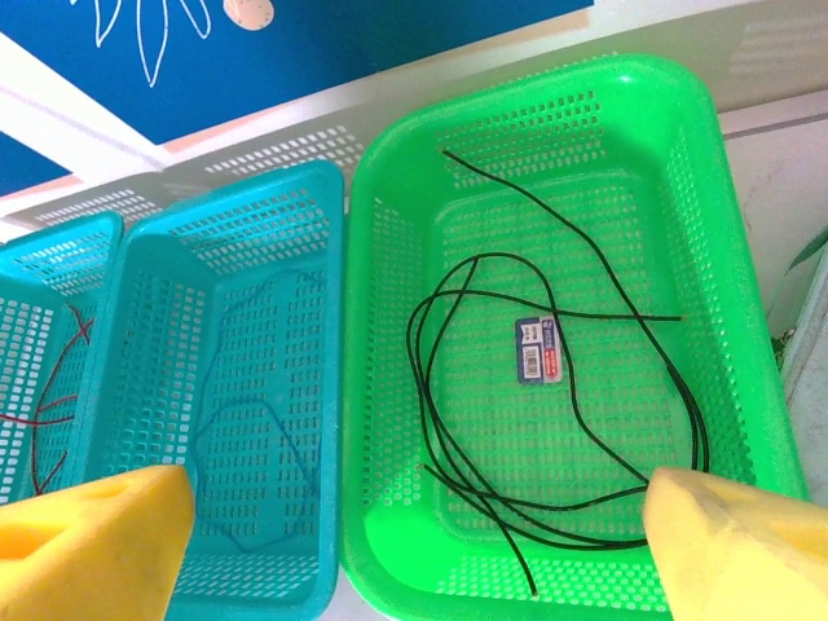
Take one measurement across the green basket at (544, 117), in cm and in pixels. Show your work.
Actual size ≈ 26.0 cm
Opposite edges: (344, 337), (769, 337)
Size in the image = 769 - 344 = 425 px
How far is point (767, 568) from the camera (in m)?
0.063
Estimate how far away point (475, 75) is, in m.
0.410
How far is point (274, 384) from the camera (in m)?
0.502
